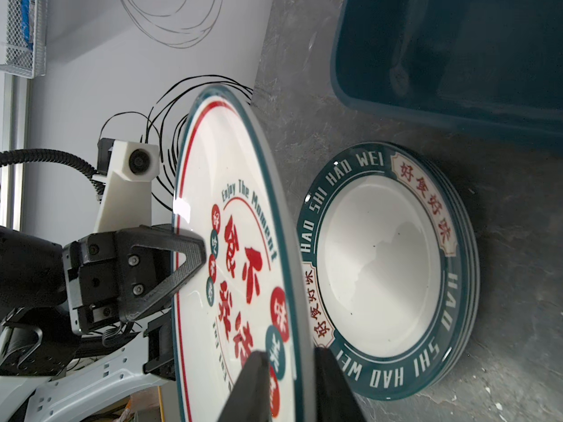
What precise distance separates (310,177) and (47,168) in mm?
522

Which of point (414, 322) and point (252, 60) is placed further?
point (252, 60)

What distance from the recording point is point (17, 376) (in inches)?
13.29

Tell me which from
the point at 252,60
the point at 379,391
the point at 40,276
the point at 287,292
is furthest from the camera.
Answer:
the point at 252,60

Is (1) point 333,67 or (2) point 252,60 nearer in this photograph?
(1) point 333,67

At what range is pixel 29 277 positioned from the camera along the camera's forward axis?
0.858 ft

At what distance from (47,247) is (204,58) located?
484mm

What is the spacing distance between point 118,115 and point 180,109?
0.120 meters

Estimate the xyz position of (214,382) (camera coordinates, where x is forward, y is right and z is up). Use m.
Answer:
(0.186, -0.039, -0.094)

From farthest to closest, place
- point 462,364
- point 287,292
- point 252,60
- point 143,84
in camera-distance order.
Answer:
point 252,60
point 143,84
point 462,364
point 287,292

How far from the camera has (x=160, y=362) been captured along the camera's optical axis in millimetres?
419

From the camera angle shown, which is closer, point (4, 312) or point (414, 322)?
point (414, 322)

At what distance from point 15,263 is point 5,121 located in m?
0.417

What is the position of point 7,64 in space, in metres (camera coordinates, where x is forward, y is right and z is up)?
(0.450, -0.413, 0.209)

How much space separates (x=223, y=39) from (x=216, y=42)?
0.016 meters

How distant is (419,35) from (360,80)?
6.5 cm

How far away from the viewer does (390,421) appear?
27.2 centimetres

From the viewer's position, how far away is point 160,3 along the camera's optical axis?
557 mm

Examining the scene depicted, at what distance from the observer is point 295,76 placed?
46.7cm

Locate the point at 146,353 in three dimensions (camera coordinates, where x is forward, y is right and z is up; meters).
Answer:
(0.428, -0.184, -0.180)

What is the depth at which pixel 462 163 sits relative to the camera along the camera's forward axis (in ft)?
0.745

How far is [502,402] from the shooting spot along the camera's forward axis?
0.197 meters

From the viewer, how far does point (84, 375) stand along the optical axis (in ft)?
1.441
